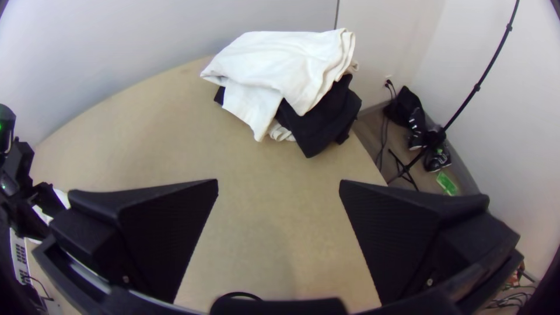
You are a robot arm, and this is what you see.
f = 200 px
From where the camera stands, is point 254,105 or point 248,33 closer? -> Looking at point 254,105 and point 248,33, what sits nearer the lens is point 254,105.
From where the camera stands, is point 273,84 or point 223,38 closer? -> Looking at point 273,84 and point 223,38, what sits nearer the lens is point 273,84.
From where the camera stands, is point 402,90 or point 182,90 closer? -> Looking at point 402,90 and point 182,90, what sits nearer the lens is point 182,90.
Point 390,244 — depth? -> Point 390,244 appears at a camera distance of 0.059 metres.
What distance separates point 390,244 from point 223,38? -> Point 390,244 and point 223,38 are 0.683 metres apart.
